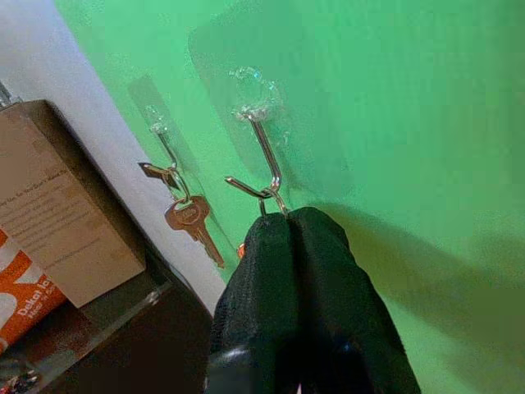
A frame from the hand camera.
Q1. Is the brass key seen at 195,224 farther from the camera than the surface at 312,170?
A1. Yes.

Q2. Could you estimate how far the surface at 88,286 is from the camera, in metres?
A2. 0.691

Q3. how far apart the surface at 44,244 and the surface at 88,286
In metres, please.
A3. 0.122

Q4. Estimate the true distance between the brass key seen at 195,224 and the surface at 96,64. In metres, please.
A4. 0.133

